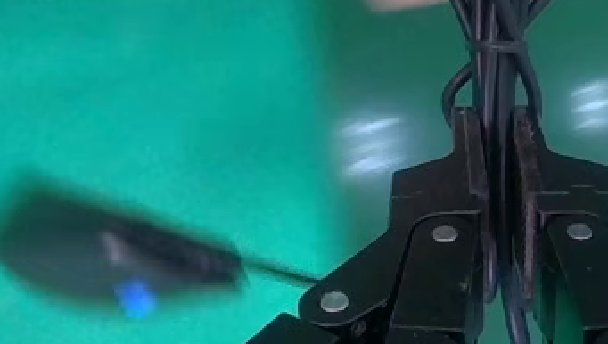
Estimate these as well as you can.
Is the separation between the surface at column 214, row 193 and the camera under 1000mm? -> yes
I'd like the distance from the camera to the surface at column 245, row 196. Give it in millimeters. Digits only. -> 426
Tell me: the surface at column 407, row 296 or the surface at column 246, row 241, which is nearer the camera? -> surface at column 407, row 296
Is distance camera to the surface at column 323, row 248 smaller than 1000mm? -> yes
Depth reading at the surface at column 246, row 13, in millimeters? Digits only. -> 419
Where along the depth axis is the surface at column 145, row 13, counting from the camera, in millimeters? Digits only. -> 389
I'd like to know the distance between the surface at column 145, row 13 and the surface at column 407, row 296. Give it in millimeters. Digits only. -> 315
